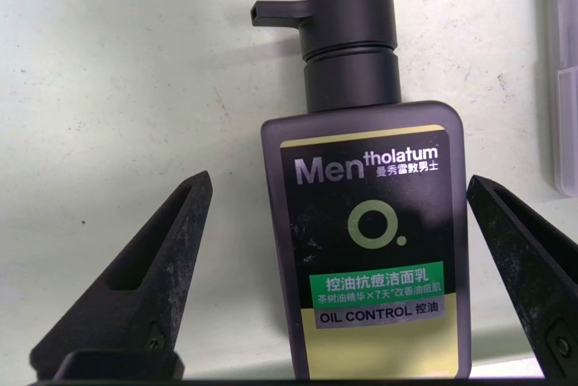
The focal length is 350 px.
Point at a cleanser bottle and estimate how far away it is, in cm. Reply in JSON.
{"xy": [369, 242], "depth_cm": 10.9}
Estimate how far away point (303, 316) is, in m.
0.115
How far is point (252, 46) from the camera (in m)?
0.134
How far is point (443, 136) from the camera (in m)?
0.105
